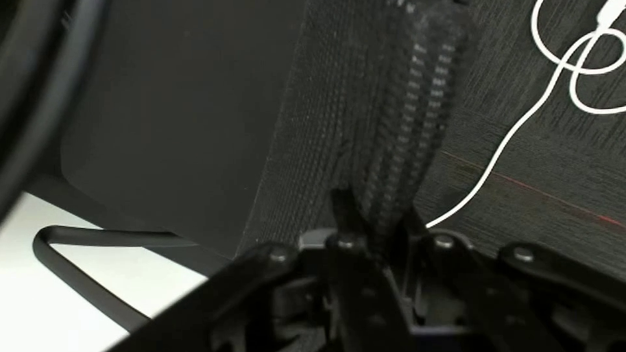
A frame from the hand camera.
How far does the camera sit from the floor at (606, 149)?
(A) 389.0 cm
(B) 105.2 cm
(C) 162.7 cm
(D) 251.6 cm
B
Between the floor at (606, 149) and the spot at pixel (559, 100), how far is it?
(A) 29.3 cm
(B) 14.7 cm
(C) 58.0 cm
B
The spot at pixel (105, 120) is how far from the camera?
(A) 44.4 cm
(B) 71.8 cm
B
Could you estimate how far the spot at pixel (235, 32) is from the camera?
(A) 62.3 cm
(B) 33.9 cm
A
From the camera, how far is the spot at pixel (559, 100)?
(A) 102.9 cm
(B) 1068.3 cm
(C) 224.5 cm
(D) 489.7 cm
A
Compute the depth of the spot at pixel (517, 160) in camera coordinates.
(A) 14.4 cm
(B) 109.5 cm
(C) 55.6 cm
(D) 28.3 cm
B
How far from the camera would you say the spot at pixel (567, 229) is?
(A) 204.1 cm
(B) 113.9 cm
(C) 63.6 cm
B
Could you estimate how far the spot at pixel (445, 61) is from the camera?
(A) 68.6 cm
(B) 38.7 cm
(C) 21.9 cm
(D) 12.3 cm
D
